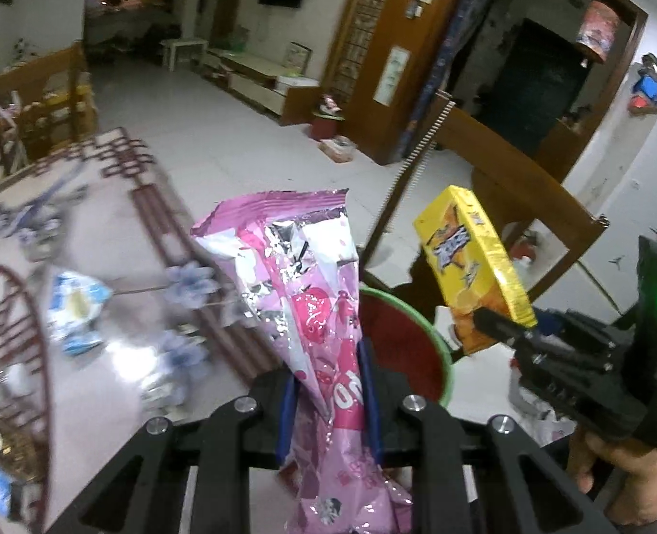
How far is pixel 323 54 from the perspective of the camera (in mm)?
2134

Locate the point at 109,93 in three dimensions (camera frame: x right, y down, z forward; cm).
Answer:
(-257.6, -206.6, 228.6)

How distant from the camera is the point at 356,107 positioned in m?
2.141

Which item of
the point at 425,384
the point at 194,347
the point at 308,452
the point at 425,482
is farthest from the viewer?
the point at 425,384

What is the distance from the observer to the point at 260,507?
0.590 feet

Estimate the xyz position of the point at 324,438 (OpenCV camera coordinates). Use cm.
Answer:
(-0.1, 5.7, 8.7)

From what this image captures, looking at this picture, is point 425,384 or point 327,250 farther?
point 425,384

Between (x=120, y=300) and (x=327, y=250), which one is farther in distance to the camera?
(x=120, y=300)

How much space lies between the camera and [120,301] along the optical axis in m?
0.264

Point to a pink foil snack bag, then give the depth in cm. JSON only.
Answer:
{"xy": [304, 280], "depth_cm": 11.7}

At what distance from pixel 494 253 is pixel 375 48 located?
2296 millimetres

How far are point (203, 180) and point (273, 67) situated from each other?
5.459ft

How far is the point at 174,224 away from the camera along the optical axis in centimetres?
35.4

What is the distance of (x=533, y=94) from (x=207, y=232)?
13.555 feet

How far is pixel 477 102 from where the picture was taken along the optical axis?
9.298 ft

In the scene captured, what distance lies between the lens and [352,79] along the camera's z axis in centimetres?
204.0

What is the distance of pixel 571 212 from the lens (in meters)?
0.397

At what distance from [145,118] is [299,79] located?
1.421m
